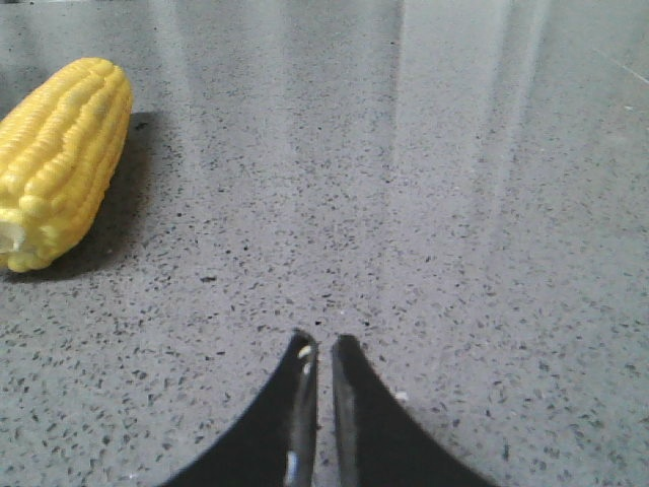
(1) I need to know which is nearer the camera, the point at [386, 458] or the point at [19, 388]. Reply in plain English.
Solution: Between the point at [386, 458] and the point at [19, 388], the lens is nearest to the point at [386, 458].
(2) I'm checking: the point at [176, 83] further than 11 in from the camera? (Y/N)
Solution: Y.
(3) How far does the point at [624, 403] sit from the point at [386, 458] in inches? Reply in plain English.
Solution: The actual distance between the point at [386, 458] and the point at [624, 403] is close to 4.7 in.
